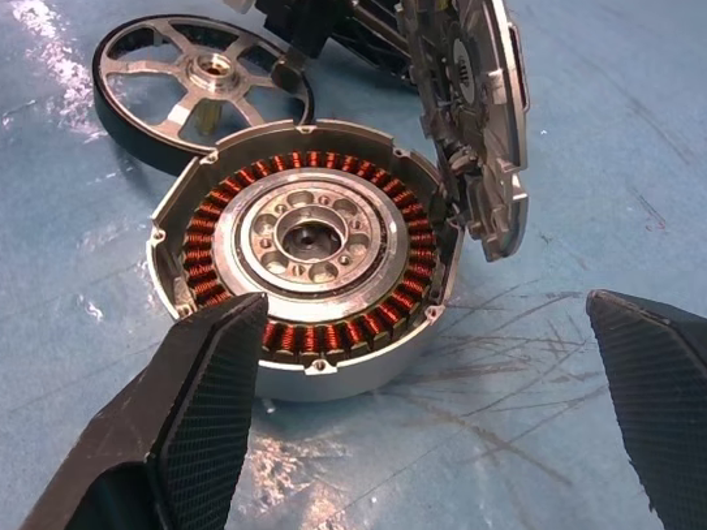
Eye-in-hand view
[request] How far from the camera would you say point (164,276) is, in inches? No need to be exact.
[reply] 6 inches
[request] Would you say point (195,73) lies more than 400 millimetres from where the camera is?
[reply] No
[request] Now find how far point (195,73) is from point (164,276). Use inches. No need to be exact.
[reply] 4 inches
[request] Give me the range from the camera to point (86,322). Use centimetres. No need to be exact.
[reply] 17 centimetres
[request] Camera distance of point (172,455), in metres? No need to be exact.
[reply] 0.06 metres
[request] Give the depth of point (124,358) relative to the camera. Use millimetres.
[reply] 166 millimetres
